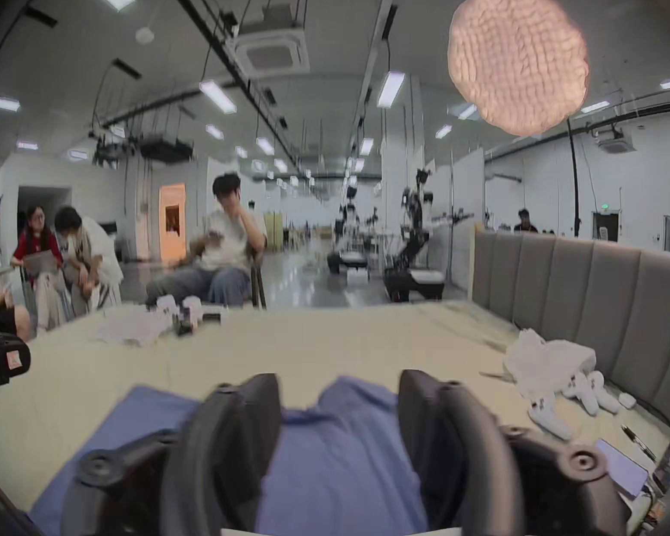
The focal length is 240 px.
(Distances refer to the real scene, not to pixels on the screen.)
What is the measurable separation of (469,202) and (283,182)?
605.7 centimetres

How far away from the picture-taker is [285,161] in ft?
24.730

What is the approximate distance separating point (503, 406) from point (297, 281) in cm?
361.6

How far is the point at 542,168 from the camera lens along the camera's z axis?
501.9 centimetres

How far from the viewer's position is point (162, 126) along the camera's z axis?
16.999 feet

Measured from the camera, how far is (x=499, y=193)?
6.917 m

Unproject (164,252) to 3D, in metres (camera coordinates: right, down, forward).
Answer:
(-5.235, -0.488, 6.365)

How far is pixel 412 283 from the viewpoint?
8.422 ft

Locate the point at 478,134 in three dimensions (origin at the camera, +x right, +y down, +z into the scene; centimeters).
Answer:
(459.0, -435.0, 625.4)

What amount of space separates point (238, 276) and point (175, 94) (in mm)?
5869

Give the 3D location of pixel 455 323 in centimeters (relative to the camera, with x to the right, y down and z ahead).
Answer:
(46.0, 21.1, 84.5)

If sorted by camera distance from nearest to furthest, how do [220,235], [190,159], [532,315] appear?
[532,315], [220,235], [190,159]

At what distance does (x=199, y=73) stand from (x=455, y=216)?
554.3 centimetres

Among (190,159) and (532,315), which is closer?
(532,315)

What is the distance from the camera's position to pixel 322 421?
1.315 feet

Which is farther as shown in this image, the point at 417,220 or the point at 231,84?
the point at 231,84

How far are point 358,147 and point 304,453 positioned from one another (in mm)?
7816

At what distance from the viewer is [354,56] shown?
4128 mm

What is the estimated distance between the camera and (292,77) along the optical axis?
16.689ft

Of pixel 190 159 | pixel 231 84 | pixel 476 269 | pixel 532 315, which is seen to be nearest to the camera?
pixel 532 315

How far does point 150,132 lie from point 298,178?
4.979 metres

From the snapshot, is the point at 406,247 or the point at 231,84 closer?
the point at 406,247

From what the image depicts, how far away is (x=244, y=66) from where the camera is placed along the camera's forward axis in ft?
8.697
